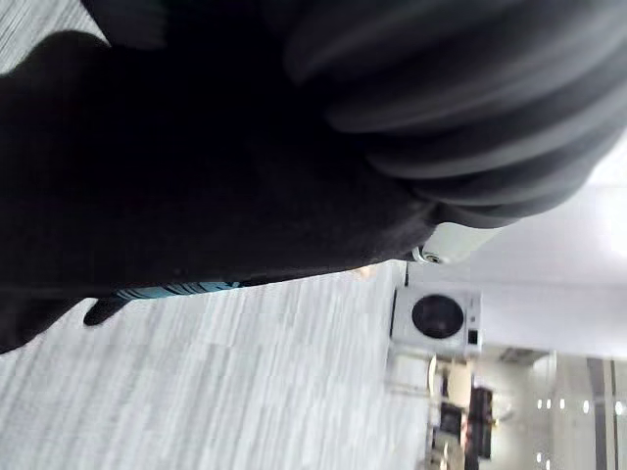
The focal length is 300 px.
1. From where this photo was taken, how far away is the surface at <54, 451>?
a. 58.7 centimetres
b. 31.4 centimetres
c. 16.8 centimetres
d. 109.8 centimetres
a. 58.7 centimetres
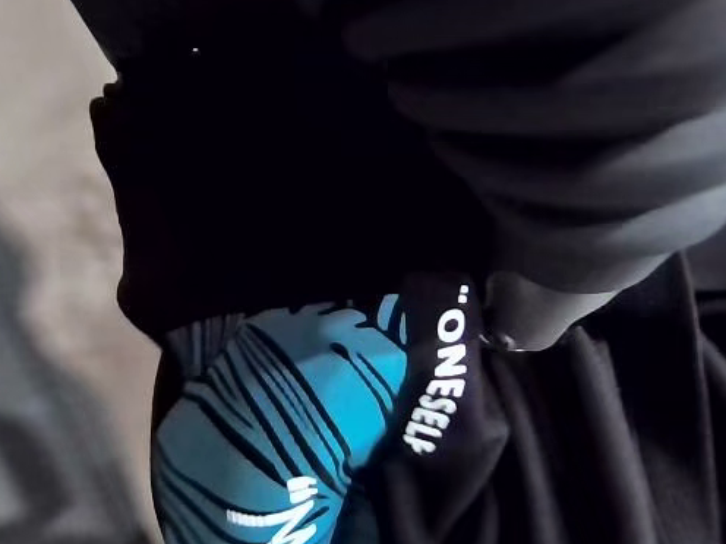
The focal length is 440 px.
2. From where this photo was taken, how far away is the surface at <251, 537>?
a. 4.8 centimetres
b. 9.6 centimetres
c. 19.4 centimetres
b. 9.6 centimetres
